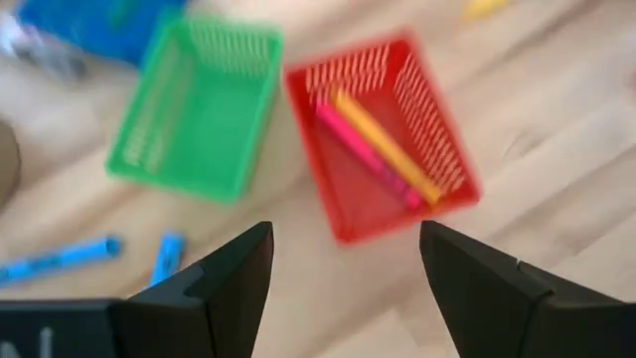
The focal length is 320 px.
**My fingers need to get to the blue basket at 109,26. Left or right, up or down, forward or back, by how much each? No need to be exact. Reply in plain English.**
0.24 m to the left, 0.10 m up and 0.29 m forward, gripper frame.

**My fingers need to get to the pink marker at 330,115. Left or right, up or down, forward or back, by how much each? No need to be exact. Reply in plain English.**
0.00 m to the left, 0.01 m up and 0.20 m forward, gripper frame.

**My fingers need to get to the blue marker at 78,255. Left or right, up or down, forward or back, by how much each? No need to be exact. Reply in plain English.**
0.23 m to the left, 0.10 m down and 0.15 m forward, gripper frame.

